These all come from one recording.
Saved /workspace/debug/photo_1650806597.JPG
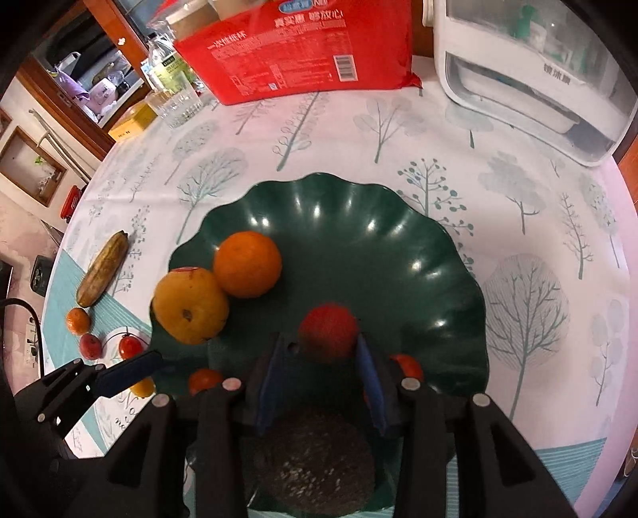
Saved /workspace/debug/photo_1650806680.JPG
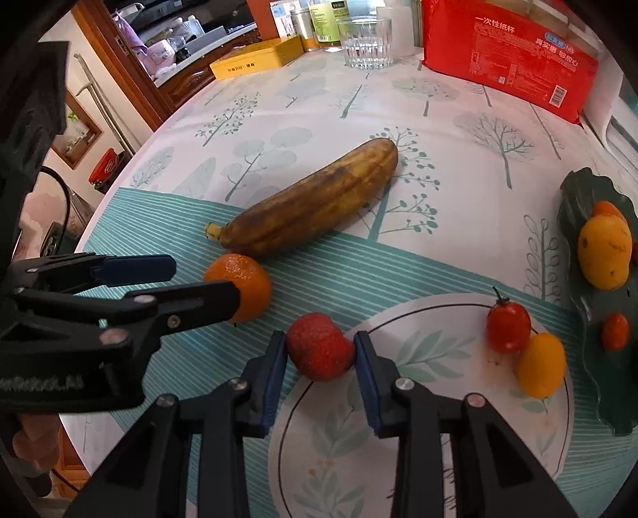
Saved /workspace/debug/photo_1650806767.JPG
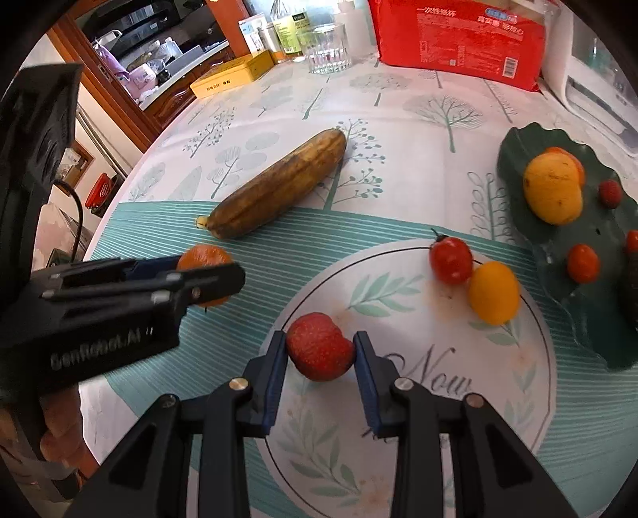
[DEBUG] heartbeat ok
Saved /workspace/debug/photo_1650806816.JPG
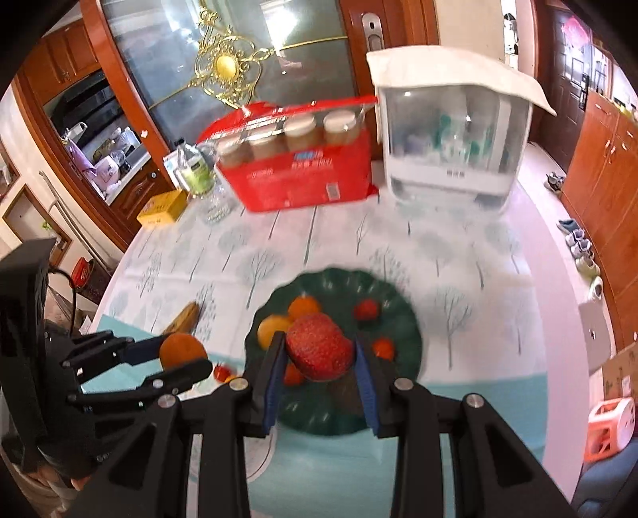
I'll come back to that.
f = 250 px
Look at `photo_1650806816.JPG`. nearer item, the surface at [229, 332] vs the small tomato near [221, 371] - The small tomato near [221, 371]
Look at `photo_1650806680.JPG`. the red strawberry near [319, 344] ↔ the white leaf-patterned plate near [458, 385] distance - 8.2 cm
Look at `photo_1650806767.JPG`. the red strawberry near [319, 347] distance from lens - 10.1 cm
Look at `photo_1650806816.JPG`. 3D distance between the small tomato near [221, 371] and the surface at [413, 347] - 27.3 cm
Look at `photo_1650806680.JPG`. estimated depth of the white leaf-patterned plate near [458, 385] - 10.7 cm
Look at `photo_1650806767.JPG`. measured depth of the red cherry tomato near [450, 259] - 12.4 cm
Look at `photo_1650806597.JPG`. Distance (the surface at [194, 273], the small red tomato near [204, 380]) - 7.1 cm
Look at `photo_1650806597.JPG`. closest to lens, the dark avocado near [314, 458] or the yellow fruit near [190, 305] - The dark avocado
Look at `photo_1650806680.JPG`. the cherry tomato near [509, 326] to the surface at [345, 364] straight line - 8.6 cm
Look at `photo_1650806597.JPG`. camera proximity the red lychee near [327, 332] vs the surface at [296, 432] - The surface at [296, 432]
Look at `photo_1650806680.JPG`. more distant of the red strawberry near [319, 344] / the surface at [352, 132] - The surface at [352, 132]
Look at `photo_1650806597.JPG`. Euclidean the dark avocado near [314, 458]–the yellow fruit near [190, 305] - 11.0 cm
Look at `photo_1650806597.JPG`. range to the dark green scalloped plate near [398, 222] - 14.9 cm
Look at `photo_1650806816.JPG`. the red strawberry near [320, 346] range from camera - 10.5 cm
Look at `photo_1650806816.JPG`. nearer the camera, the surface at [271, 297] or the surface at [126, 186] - The surface at [271, 297]
